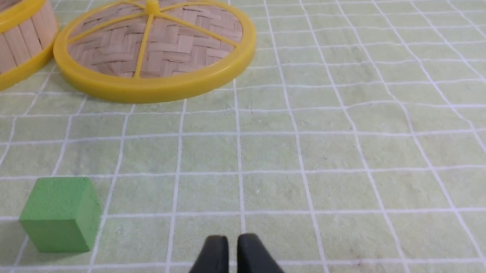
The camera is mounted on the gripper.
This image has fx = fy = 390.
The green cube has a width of 5.2 cm.
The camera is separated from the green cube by 23.9 cm.
